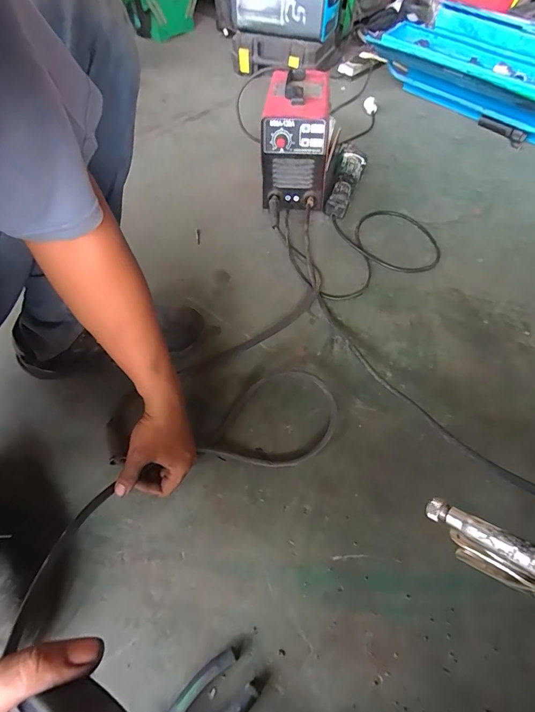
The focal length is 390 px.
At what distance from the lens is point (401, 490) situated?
20.73 inches

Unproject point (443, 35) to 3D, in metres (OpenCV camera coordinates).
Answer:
(0.519, -0.948, 1.145)

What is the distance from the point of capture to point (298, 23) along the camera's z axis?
1.228 meters

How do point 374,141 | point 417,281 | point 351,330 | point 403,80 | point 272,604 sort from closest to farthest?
point 272,604, point 351,330, point 417,281, point 374,141, point 403,80

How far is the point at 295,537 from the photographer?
49.1 cm

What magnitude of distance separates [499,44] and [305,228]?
2.757 ft

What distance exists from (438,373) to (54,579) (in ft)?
1.998

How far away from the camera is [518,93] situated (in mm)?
889

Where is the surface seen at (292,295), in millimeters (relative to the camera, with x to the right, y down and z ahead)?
(49, -118, 749)

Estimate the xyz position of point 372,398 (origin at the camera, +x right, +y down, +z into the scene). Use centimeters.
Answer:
(16.5, 6.7, 60.6)

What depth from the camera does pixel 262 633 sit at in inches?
17.05

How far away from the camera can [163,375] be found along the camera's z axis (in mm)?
440

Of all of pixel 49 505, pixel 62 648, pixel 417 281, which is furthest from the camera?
pixel 417 281

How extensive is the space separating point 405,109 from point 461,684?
1.431 m

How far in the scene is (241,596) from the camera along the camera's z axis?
45.4cm

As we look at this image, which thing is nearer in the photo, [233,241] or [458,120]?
[233,241]

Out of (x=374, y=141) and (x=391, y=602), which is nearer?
(x=391, y=602)

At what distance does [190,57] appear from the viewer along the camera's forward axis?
5.027ft

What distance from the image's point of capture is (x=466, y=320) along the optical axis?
0.714 meters

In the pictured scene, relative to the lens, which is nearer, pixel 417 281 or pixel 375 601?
pixel 375 601

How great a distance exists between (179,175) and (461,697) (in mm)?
1122

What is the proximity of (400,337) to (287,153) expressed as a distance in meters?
0.442

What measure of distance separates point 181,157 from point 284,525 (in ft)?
3.266
